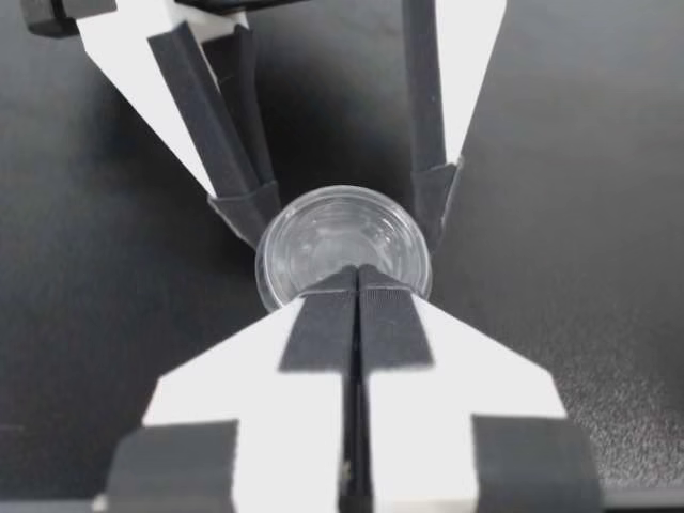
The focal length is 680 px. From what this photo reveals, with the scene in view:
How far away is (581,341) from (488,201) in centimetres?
5.2

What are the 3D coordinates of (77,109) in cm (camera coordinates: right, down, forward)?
(-8.7, -4.4, 20.8)

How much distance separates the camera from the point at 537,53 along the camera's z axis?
0.805 ft

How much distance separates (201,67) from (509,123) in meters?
0.119

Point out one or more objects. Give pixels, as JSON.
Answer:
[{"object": "cup", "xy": [342, 241]}]

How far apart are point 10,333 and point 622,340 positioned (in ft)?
0.579

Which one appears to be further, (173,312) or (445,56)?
(173,312)

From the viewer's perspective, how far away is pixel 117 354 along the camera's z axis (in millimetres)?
184

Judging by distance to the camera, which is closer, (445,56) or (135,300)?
(445,56)

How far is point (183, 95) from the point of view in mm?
148

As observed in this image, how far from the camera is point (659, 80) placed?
250 mm

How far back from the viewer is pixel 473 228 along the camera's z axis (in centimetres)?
21.6

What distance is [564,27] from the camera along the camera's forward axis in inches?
9.93

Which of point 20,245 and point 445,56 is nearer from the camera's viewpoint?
point 445,56

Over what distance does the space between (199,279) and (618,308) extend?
0.129 meters

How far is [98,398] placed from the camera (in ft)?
0.588

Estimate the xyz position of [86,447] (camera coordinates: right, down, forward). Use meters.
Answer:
(-0.071, 0.050, 0.175)

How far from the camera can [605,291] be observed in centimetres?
21.5
